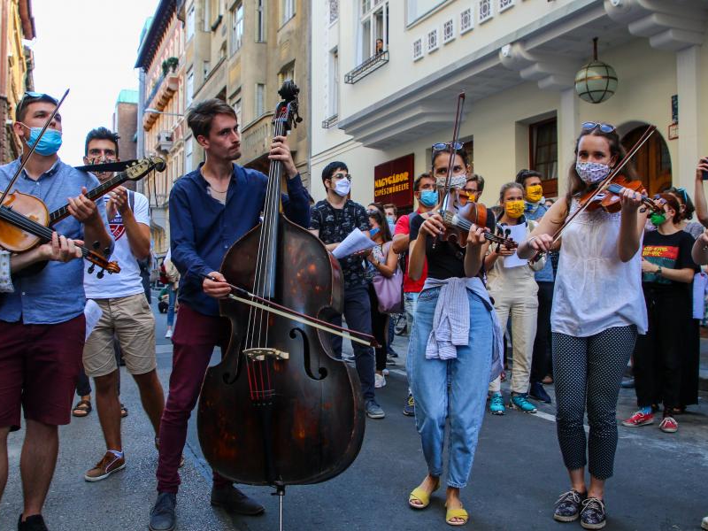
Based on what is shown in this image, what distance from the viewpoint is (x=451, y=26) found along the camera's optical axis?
13.6 metres

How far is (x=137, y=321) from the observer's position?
15.4 feet

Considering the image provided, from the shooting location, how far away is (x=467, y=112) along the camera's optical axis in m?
14.9

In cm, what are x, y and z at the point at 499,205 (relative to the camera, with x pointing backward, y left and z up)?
(-666, -133, 55)

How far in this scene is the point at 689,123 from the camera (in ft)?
32.5

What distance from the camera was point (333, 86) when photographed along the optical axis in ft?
65.7

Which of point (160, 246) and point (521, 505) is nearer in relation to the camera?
point (521, 505)

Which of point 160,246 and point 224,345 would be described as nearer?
point 224,345

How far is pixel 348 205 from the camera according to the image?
6.37m

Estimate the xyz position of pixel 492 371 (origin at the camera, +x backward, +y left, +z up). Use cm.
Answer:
(-386, -73, -56)

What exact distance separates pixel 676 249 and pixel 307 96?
16760mm

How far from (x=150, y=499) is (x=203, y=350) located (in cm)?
98

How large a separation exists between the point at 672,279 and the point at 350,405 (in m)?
3.96

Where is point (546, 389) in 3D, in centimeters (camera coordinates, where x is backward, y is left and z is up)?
(-751, -197, -128)

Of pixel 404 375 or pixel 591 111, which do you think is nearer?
pixel 404 375

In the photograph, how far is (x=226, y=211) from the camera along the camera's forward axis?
12.0 feet

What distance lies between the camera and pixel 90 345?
4.56 meters

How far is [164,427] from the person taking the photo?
137 inches

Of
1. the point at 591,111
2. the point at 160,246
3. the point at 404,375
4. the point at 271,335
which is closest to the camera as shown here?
the point at 271,335

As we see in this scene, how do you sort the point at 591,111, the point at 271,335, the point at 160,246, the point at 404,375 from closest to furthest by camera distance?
the point at 271,335 < the point at 404,375 < the point at 591,111 < the point at 160,246

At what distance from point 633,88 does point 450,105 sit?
4.36m

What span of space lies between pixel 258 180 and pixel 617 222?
1.84 meters

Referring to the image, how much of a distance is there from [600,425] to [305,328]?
1.58 meters
